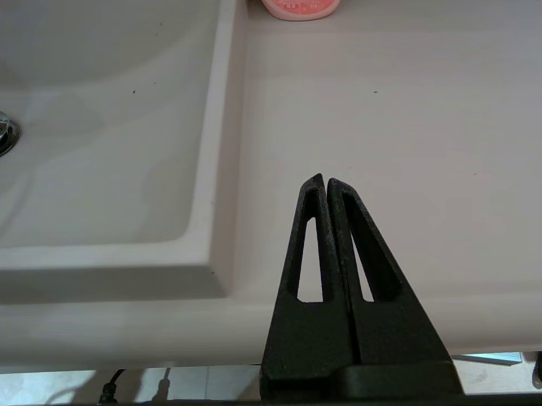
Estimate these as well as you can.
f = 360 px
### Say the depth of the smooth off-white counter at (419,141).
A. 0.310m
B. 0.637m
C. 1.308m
A

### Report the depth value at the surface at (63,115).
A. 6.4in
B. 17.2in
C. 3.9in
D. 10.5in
B

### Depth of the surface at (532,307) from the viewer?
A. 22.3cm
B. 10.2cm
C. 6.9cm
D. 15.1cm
A

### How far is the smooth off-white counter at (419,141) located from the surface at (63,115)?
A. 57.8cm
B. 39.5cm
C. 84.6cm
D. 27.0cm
B

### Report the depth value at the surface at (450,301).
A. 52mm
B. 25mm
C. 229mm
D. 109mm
C

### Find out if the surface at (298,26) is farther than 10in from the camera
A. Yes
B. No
A

